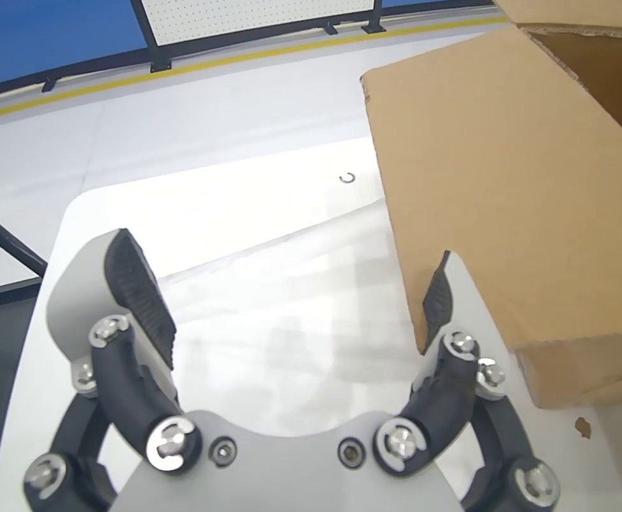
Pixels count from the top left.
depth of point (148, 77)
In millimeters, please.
That's 1756 millimeters.
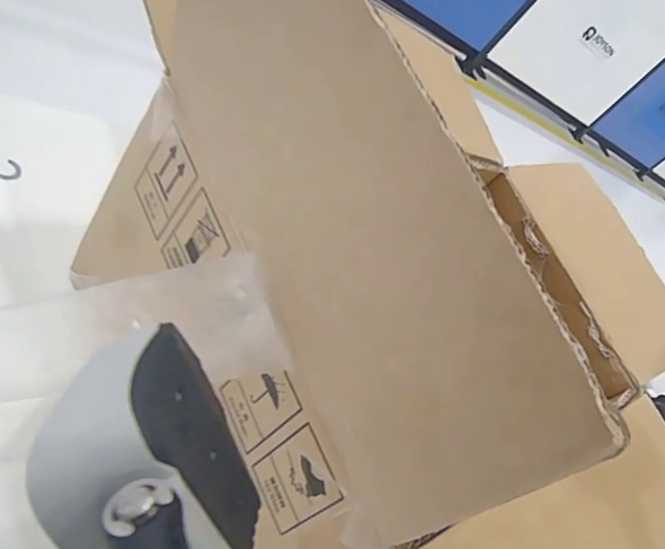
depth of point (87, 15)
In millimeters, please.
That's 1546 millimeters.
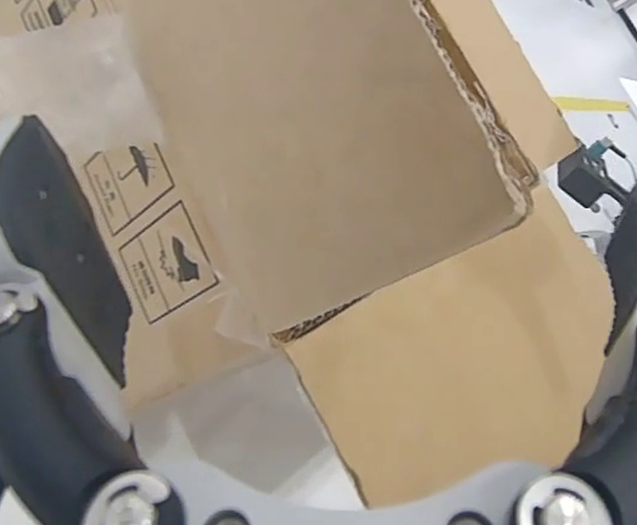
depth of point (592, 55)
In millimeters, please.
That's 4149 millimeters.
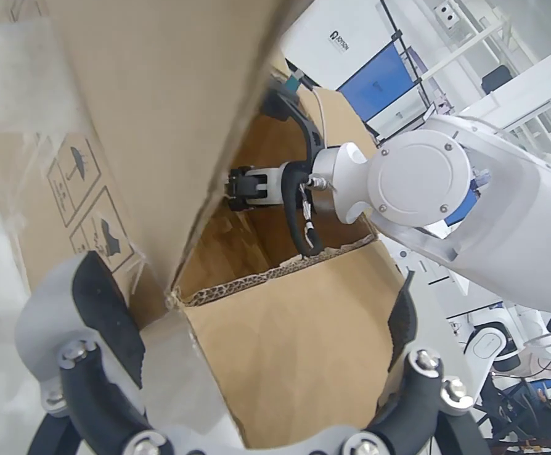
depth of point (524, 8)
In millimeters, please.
That's 4852 millimeters.
